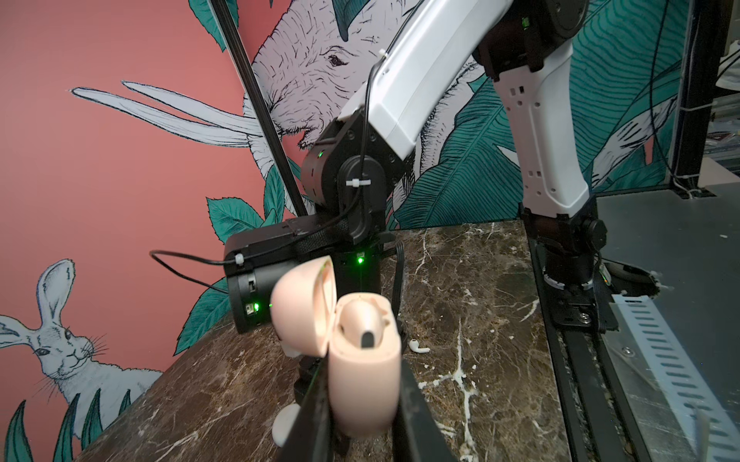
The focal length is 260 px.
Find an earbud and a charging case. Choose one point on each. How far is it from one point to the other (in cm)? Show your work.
Earbud: at (358, 334), depth: about 7.0 cm
Charging case: at (306, 308), depth: about 7.9 cm
Difference across the image: about 1.6 cm
Depth difference = 7.9 - 7.0 = 0.9 cm
Total distance = sqrt(difference across the image^2 + depth difference^2) = sqrt(1.6^2 + 0.9^2) = 1.8 cm
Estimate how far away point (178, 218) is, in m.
0.65
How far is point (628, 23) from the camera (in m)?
0.49
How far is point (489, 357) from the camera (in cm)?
36.7
